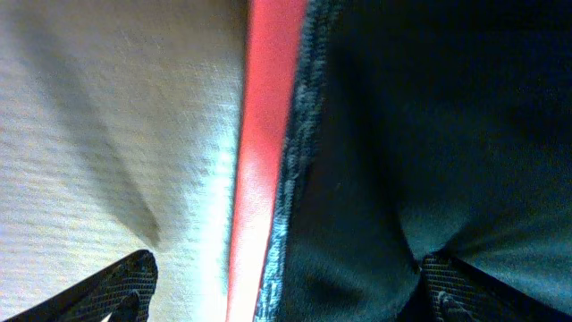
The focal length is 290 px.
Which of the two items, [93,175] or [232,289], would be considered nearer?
[93,175]

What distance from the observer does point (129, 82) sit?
0.231 feet

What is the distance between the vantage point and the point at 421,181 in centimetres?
9.0

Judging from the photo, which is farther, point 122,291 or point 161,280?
point 161,280

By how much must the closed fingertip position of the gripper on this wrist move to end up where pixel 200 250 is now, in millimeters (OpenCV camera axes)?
(-31, -1, 9)

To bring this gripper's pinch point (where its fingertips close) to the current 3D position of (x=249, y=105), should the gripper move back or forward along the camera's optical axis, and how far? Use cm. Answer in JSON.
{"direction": "back", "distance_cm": 2.0}

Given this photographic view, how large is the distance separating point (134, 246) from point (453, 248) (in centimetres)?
11.2

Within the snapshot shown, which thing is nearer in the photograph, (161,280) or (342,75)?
(342,75)

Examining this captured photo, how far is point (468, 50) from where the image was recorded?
0.071m

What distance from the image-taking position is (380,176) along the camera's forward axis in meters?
0.089

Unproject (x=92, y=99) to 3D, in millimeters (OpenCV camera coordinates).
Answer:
(-49, -15, 72)

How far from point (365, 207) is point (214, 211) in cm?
4.9

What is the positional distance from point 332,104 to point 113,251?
0.091 metres

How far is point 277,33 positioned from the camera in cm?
6.6

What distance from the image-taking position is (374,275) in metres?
0.103

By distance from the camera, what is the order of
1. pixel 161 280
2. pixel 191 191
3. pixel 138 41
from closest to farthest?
1. pixel 138 41
2. pixel 191 191
3. pixel 161 280

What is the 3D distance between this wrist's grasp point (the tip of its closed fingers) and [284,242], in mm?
7

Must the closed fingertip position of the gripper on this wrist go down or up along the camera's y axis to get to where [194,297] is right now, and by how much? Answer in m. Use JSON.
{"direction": "down", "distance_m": 0.023}

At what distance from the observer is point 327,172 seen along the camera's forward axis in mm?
86

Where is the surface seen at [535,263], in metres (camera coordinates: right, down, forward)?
(0.092, 0.038, 0.107)

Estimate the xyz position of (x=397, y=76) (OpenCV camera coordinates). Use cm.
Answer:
(2.8, -2.2, 7.4)

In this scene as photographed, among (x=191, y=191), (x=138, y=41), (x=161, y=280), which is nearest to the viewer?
(x=138, y=41)

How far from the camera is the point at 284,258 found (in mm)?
102

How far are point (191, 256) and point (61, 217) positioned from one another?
0.043 m

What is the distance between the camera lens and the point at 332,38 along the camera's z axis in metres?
0.068

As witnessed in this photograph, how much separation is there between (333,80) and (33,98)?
0.245ft

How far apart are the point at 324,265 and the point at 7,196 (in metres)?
0.101
